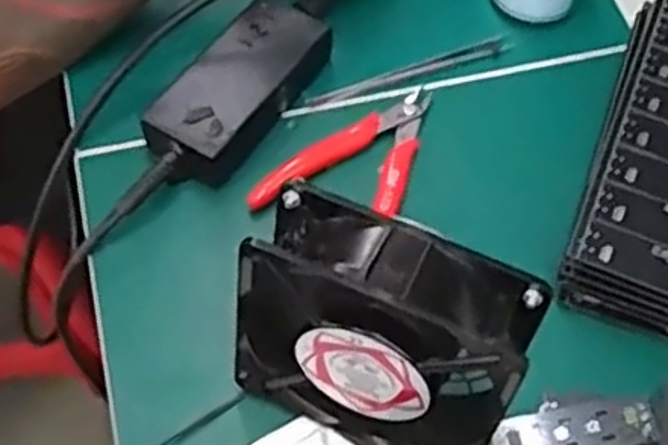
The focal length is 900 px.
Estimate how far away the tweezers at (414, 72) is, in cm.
54.1
